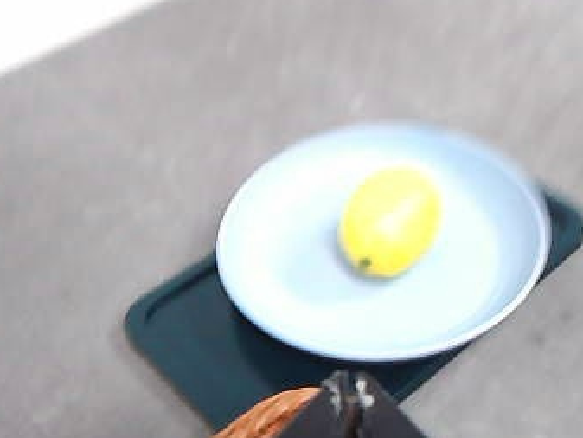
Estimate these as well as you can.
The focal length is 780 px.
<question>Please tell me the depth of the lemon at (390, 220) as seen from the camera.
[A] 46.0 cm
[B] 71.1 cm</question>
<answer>[A] 46.0 cm</answer>
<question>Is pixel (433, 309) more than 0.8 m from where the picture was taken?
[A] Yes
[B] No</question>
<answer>[B] No</answer>
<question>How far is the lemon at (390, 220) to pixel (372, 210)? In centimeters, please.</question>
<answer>1.2 cm</answer>
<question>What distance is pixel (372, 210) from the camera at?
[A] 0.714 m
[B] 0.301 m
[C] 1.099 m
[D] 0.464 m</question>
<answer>[D] 0.464 m</answer>
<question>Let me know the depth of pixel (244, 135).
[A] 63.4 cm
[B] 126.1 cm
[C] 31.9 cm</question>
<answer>[A] 63.4 cm</answer>
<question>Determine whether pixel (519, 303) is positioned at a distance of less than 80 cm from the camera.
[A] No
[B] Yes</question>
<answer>[B] Yes</answer>
